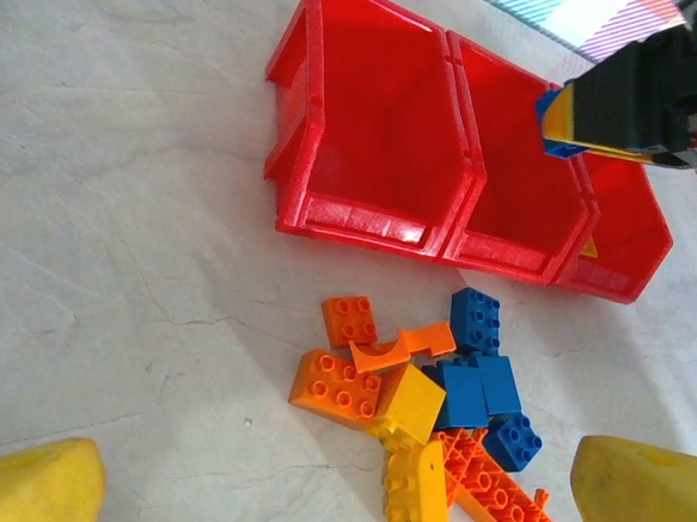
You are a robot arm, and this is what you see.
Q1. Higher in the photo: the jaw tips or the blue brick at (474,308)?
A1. The blue brick at (474,308)

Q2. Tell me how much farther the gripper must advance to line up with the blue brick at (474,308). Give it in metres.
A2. 0.240 m

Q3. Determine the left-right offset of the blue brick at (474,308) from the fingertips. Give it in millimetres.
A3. Right: 106 mm

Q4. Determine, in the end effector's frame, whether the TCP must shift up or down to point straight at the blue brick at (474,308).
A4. Down

